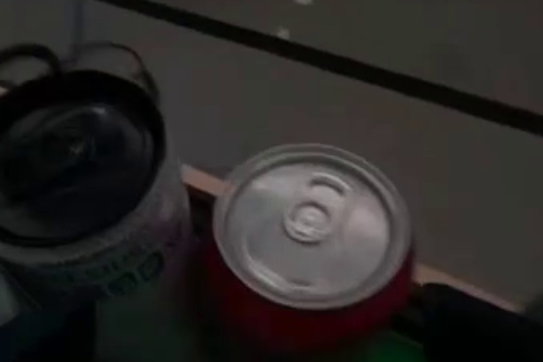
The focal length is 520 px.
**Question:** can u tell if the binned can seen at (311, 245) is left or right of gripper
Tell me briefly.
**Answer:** Pretty sure it's right.

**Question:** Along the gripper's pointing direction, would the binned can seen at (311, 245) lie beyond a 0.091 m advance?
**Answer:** No

